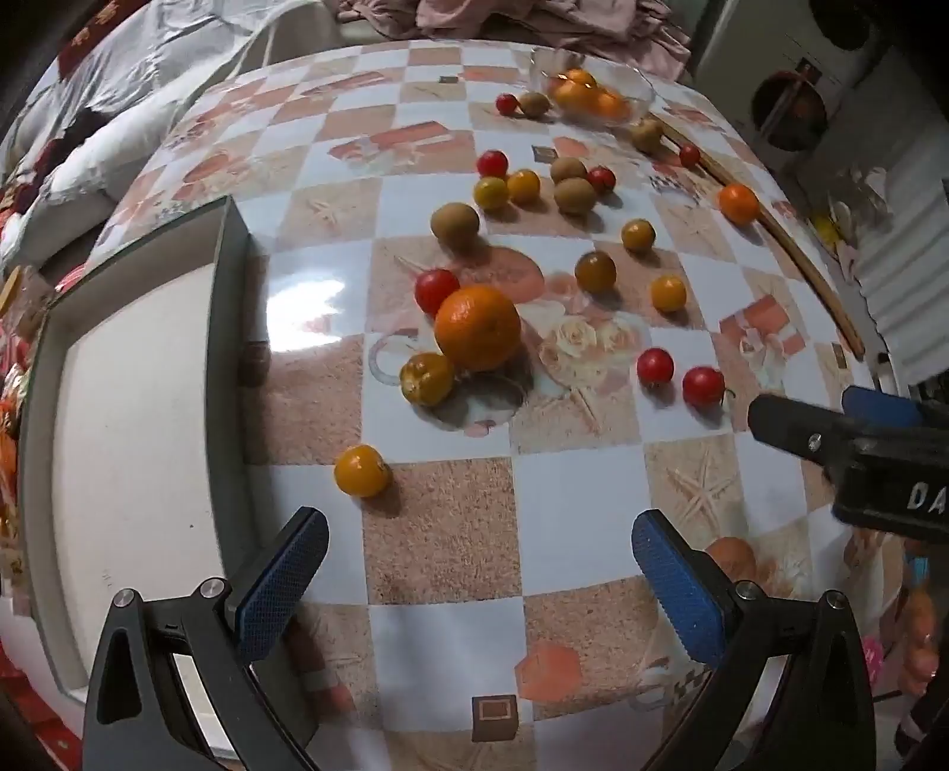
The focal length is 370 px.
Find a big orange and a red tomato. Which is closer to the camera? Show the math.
Big orange: at (475, 325), depth ≈ 14.4 cm
Red tomato: at (433, 287), depth ≈ 16.4 cm
Compare the depths: 14.4 < 16.4
Closer to the camera: big orange
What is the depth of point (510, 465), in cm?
15.8
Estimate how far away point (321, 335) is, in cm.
17.0
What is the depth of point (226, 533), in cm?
11.2
